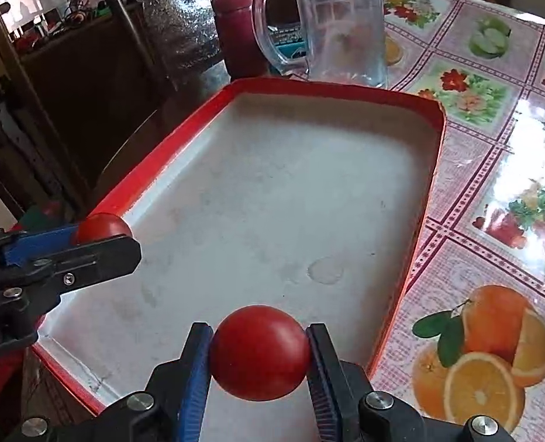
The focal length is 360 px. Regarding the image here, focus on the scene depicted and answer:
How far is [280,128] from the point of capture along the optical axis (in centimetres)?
31.7

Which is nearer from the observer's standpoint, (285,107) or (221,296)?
(221,296)

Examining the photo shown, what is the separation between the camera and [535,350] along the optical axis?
0.147 meters

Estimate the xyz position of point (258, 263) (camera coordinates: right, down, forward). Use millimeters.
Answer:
(-9, 26, 220)

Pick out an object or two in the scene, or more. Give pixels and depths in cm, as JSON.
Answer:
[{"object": "tablecloth", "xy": [504, 165], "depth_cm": 24.6}]

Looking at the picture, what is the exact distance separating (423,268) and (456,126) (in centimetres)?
16.4

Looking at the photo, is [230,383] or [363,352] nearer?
[230,383]

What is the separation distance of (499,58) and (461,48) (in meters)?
0.049

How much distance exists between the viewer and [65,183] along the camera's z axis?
1151 millimetres

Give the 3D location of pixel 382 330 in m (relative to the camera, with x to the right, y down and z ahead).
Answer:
(0.053, 0.051, 0.159)

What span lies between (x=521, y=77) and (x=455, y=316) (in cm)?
31.0

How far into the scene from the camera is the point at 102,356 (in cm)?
18.8

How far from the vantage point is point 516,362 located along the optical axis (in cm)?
14.6

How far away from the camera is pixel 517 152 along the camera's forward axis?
25.3 cm

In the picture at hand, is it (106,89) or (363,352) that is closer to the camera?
(363,352)

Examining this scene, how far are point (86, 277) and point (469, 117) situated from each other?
0.333 metres

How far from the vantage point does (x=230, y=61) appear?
1.597 feet

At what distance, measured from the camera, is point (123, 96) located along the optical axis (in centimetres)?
107.9
